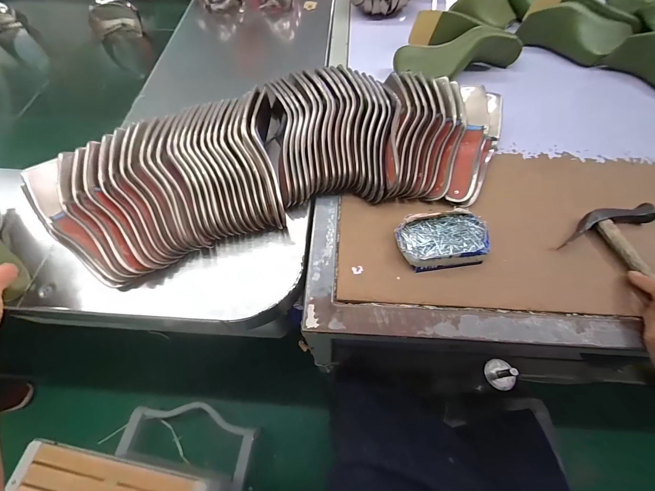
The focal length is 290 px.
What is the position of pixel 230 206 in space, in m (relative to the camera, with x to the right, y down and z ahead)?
(-0.141, -0.056, 0.420)

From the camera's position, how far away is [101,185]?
427 mm

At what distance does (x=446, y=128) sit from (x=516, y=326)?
1.074ft

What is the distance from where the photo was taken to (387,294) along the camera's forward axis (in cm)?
40.5

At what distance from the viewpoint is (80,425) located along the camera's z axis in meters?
1.016

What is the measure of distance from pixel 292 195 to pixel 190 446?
3.301ft

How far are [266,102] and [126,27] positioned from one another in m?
0.586

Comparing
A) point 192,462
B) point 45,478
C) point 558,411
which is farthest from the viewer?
point 558,411

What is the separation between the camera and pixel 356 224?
17.83 inches

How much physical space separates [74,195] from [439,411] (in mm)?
1124

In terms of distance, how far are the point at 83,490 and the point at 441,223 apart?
83.6 cm

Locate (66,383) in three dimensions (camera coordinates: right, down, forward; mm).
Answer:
(-926, 491, 1027)

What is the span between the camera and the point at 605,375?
756 mm

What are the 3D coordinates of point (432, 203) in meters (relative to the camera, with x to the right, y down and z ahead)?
(0.176, -0.070, 0.482)

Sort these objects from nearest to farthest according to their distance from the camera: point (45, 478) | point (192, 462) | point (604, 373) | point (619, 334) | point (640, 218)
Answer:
point (619, 334) < point (640, 218) < point (45, 478) < point (604, 373) < point (192, 462)

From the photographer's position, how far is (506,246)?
0.519m

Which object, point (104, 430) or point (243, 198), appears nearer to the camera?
point (243, 198)

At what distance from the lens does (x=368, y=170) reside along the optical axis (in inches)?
17.52

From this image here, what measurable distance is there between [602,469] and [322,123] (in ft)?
4.622

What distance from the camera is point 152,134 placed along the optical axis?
1.454ft

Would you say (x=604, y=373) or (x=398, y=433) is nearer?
(x=398, y=433)

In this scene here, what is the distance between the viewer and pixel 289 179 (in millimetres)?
443

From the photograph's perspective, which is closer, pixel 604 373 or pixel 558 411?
pixel 604 373
